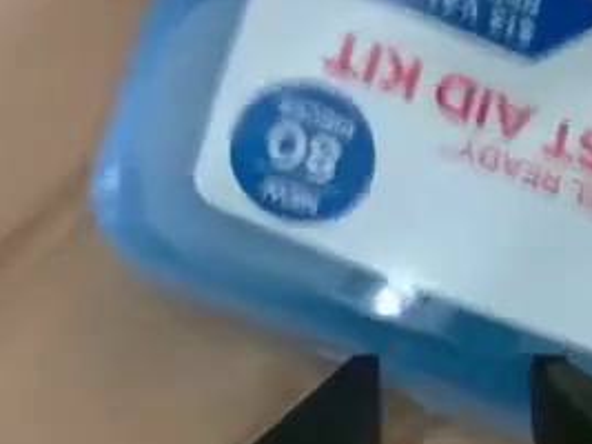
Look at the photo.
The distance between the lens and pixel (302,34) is 119 millimeters.
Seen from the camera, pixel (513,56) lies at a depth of 121 millimeters.
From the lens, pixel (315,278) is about 113 millimeters away.
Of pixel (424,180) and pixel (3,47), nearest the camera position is pixel (424,180).
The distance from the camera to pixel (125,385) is 135 millimeters.
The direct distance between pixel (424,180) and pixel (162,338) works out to 58 millimeters.
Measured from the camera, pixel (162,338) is 138 millimeters away.
